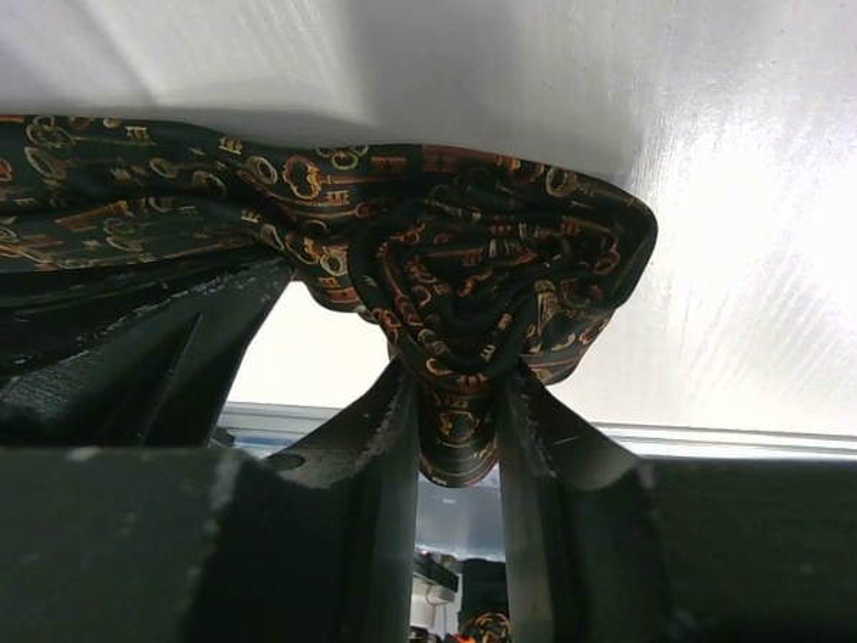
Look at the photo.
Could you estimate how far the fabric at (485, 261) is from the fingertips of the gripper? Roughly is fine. 3 cm
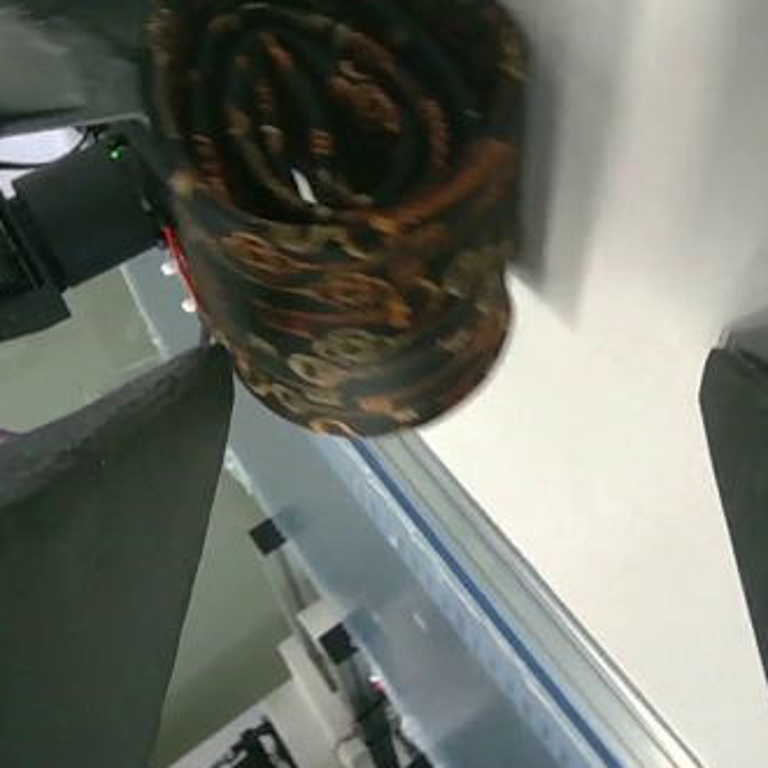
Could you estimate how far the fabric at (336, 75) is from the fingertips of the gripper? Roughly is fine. 6 cm
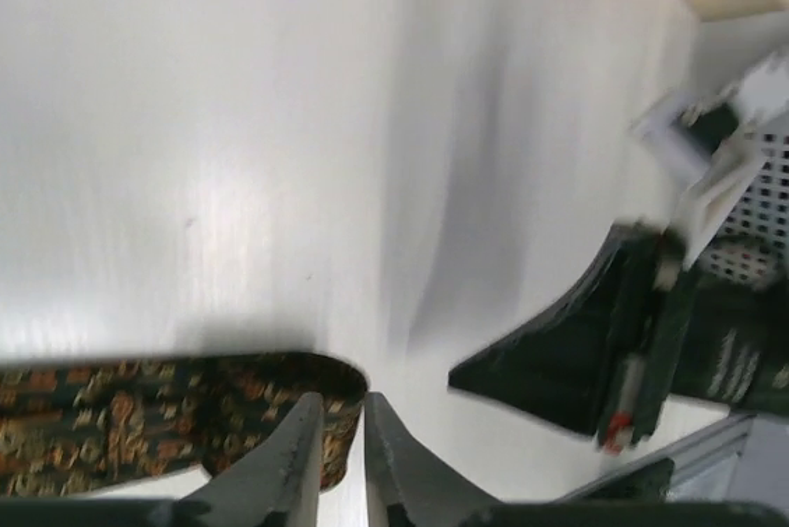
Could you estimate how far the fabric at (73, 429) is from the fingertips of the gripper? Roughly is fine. 14 cm
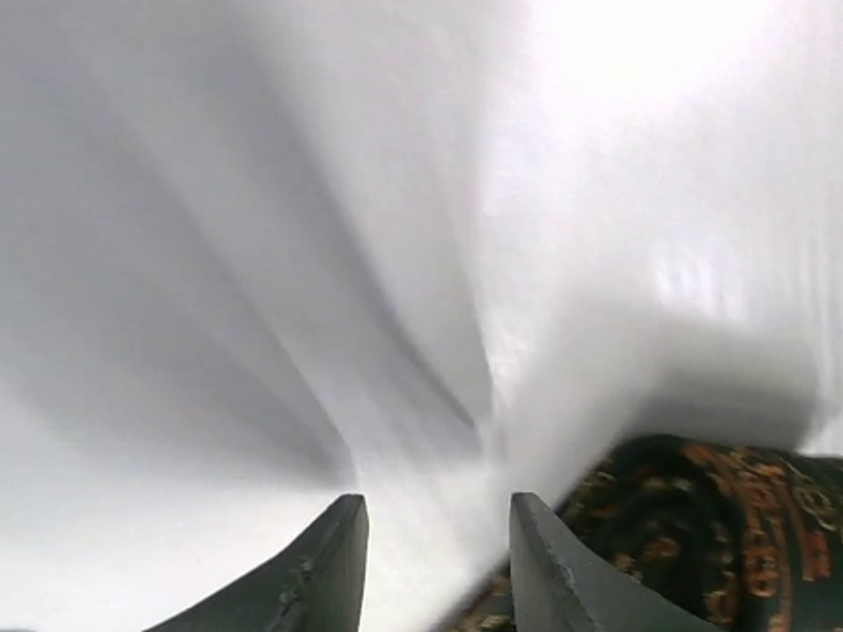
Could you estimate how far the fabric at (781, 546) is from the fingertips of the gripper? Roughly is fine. 7 cm
